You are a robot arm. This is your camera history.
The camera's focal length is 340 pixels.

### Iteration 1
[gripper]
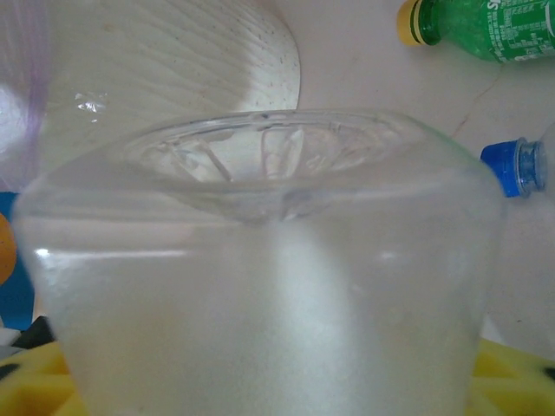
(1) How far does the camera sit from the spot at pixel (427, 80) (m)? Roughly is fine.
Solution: 0.25 m.
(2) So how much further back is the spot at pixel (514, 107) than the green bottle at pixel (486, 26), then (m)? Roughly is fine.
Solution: 0.03 m.
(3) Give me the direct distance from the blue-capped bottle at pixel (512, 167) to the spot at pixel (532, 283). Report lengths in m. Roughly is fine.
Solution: 0.07 m.

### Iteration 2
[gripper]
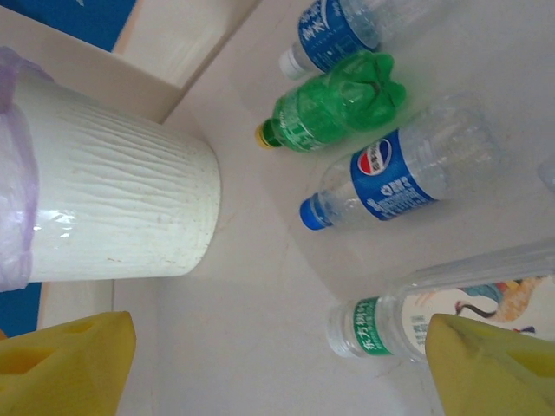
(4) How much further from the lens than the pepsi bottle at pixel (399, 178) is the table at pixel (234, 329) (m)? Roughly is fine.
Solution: 0.19 m.
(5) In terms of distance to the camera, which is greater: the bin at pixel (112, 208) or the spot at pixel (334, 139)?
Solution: The bin at pixel (112, 208).
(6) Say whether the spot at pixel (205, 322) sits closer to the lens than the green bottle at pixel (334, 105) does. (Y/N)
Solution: N.
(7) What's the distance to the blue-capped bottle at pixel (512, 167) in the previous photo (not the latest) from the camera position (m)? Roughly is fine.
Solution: 0.17 m.
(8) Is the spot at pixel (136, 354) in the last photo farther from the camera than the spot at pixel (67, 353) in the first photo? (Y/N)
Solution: Y.
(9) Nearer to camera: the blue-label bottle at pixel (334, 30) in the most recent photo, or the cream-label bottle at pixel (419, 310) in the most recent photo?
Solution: The cream-label bottle.
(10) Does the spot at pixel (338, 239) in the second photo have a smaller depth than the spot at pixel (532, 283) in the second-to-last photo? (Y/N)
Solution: N.
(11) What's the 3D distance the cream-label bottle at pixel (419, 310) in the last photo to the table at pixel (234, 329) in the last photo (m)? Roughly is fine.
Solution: 0.27 m.
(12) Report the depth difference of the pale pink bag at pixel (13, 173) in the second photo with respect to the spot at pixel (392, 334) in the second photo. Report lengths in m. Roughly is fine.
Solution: 0.10 m.
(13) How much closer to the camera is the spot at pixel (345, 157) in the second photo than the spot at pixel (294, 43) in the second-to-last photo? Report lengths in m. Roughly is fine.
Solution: 0.09 m.
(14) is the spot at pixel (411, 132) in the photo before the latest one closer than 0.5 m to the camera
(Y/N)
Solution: Y.
